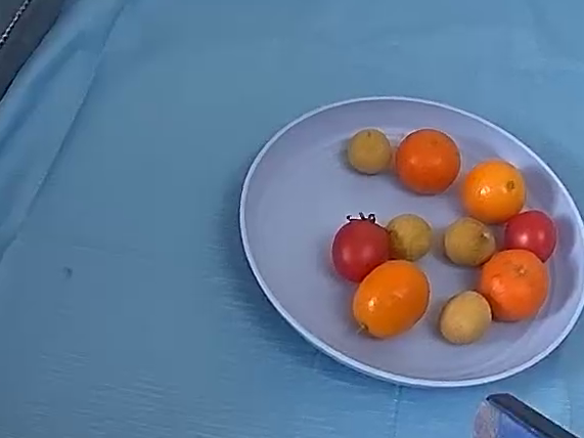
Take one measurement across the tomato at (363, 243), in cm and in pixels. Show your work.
True span ~ 3.3 cm
Edges: (336, 271), (381, 226)
Span in pixels = sqrt((381 - 336)**2 + (271 - 226)**2) = 64 px
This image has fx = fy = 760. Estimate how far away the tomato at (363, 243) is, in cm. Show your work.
Distance from the camera = focal length * true span / span in pixels = 760 * 3.3 / 64 = 39.2 cm
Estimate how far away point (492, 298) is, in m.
0.378
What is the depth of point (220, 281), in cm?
39.9
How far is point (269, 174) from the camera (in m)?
0.424
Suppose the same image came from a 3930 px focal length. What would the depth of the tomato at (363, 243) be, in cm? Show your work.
Distance from the camera = focal length * true span / span in pixels = 3930 * 3.3 / 64 = 202.6 cm
